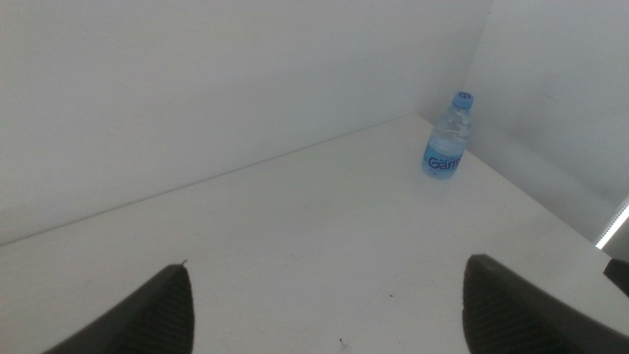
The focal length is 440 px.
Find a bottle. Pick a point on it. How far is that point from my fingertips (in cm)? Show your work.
Where the fingertips would meet: at (329, 293), depth: about 11.9 cm
Bottle: at (448, 139), depth: about 76.1 cm
Forward = object depth - fingertip depth = 76.1 - 11.9 = 64.2 cm
Right of the fingertips: about 22.5 cm
Down from the fingertips: about -9.6 cm
Total distance = sqrt(forward^2 + right^2 + down^2) = sqrt(64.2^2 + 22.5^2 + (-9.6)^2) = 68.7 cm
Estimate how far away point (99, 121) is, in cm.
60.4
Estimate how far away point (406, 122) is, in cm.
94.5
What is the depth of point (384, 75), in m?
0.862
